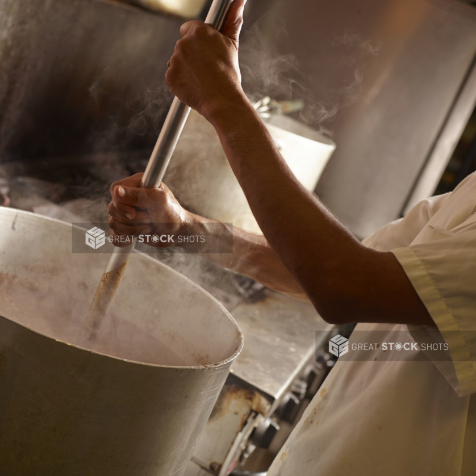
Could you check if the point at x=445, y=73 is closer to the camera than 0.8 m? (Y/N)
N
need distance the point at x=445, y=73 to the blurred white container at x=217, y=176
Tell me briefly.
That's roughly 0.80 m.
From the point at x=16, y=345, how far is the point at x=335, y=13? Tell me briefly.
That's roughly 1.49 m.
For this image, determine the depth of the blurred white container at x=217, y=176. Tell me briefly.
Close to 1.56 m.
